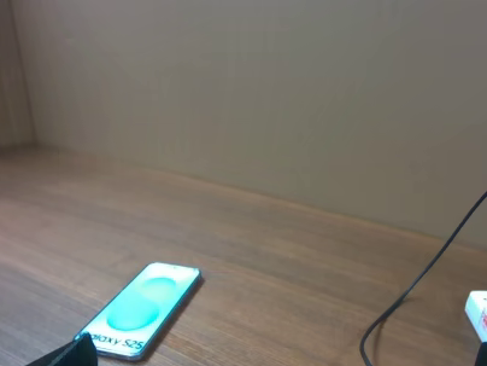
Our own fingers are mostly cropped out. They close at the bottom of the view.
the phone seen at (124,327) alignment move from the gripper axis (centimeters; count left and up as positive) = (15, -18)
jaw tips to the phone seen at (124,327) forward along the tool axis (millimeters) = 217
